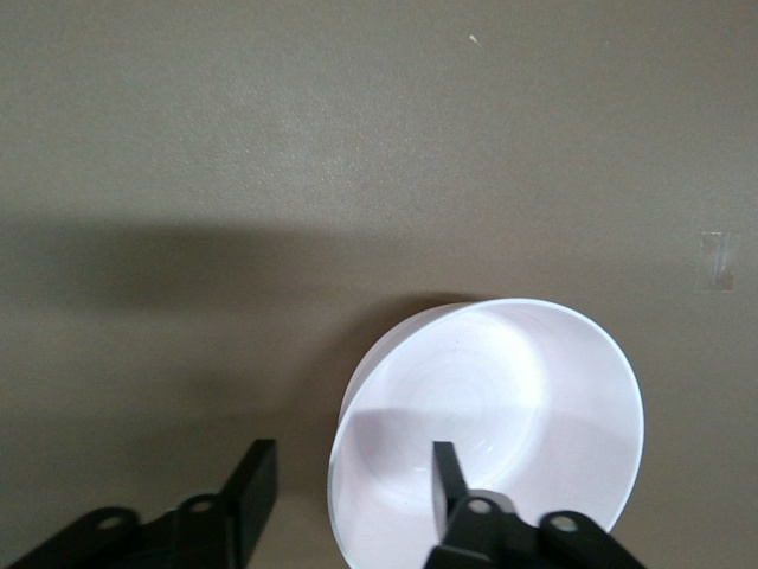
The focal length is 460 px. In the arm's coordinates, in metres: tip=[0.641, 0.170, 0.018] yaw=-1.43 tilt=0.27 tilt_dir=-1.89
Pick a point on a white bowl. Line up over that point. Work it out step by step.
White bowl: at (516, 379)
Where the gripper would land: (341, 424)
Gap right in the image ≈ 0.081 m
Gap up in the image ≈ 0.010 m
Image right, in the arm's axes = (cos(yaw), sin(yaw)) = (cos(-1.43), sin(-1.43)) = (0.140, -0.990)
Image up, in the arm's axes = (-sin(yaw), cos(yaw)) = (0.990, 0.140)
Move = gap right × image right + gap up × image up = 0.081 × (0.140, -0.990) + 0.010 × (0.990, 0.140) = (0.021, -0.079) m
New position = tip + move = (0.641, 0.170) + (0.021, -0.079) = (0.662, 0.091) m
Length of the move = √(0.021² + (-0.079)²) = 0.082 m
Lined up before moving (within 0.02 m)? 0.082 ≥ 0.02, so no
